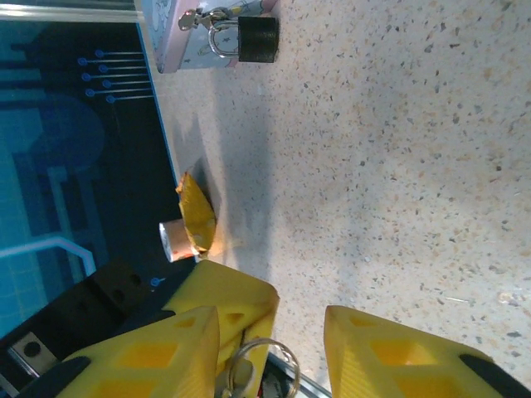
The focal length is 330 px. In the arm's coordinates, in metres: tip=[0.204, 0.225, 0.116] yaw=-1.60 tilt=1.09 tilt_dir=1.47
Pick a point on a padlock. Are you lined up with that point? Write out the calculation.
Padlock: pixel (257, 37)
Going straight down, the gripper lands at: (492, 236)
Gap right in the image ≈ -0.179 m
Gap up in the image ≈ 0.088 m
Image right, in the arm's axes = (cos(yaw), sin(yaw)) = (cos(-1.60), sin(-1.60)) = (-0.029, -1.000)
Image up, in the arm's axes = (-sin(yaw), cos(yaw)) = (1.000, -0.029)
Move = gap right × image right + gap up × image up = -0.179 × (-0.029, -1.000) + 0.088 × (1.000, -0.029) = (0.093, 0.176) m
Target = tip + move = (0.204, 0.225) + (0.093, 0.176) = (0.297, 0.401) m
Distance to move = √(0.093² + 0.176²) = 0.199 m
Lined up (within 0.02 m)? 0.199 ≥ 0.02, so no
